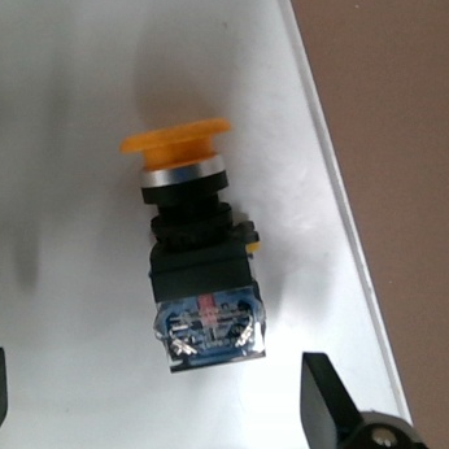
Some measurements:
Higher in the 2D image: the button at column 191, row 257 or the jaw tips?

the button at column 191, row 257

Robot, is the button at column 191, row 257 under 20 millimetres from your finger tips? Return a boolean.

false

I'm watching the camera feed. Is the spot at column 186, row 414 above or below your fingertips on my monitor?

below

